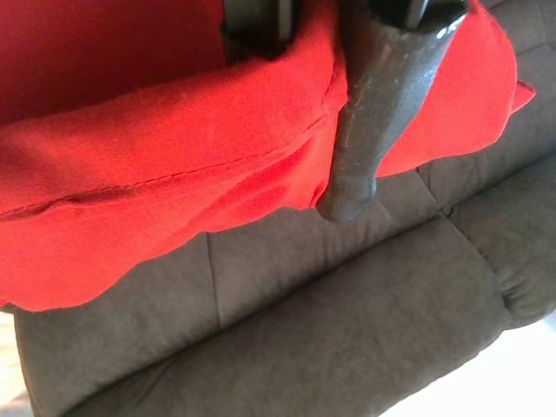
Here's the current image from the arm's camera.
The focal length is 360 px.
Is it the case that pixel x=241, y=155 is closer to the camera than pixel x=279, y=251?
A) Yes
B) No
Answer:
A)
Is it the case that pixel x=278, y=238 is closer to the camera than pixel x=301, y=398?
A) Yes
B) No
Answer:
B)
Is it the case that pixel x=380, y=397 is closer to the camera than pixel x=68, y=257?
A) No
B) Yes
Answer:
A)
